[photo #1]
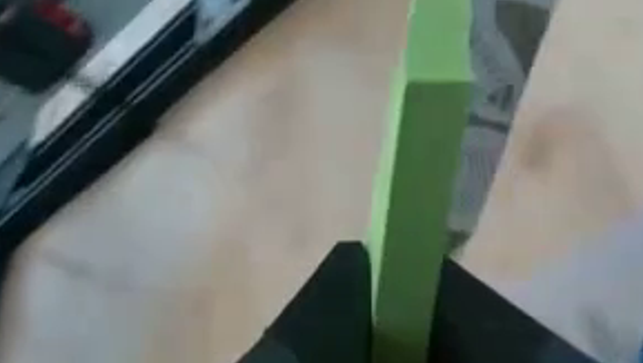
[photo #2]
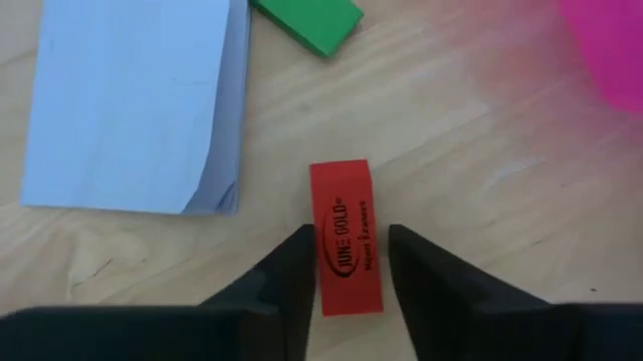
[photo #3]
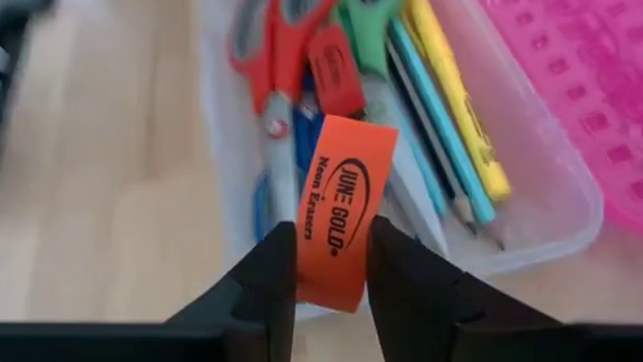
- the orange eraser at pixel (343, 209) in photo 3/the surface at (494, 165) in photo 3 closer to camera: orange eraser at pixel (343, 209) in photo 3
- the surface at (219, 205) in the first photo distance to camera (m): 0.428
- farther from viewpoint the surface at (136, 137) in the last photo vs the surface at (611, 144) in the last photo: surface at (136, 137) in the last photo
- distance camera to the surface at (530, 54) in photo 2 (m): 0.111
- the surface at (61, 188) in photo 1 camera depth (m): 0.588
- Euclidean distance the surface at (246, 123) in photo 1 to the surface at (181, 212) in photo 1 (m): 0.070
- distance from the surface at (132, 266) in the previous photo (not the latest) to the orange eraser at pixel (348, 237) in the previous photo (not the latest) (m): 0.077
